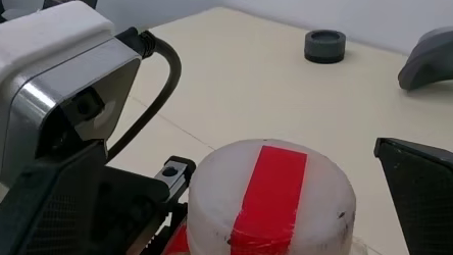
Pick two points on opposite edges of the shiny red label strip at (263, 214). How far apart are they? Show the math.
Physical span ≈ 1.1 cm
Edge pixels: (241, 209), (294, 223)
Span in pixels = √((294 − 241)² + (223 − 209)²) = 55 px
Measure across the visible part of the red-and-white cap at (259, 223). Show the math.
Physical span ≈ 3.6 cm
Edge pixels: (188, 217), (351, 231)
Span in pixels = √((351 − 188)² + (231 − 217)²) = 164 px
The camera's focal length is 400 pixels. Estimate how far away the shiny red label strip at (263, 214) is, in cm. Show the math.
Depth = focal length × physical span ÷ span in pixels = 400 × 1.1 ÷ 55 = 8.0 cm
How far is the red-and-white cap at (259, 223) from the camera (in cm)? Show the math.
Depth = focal length × physical span ÷ span in pixels = 400 × 3.6 ÷ 164 = 8.8 cm
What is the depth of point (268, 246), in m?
0.08
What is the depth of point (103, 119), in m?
0.13
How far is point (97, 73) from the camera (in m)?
0.11
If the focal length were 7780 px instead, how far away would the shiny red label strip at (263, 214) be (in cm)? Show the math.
Depth = focal length × physical span ÷ span in pixels = 7780 × 1.1 ÷ 55 = 155.6 cm
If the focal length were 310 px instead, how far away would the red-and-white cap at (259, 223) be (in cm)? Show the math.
Depth = focal length × physical span ÷ span in pixels = 310 × 3.6 ÷ 164 = 6.8 cm
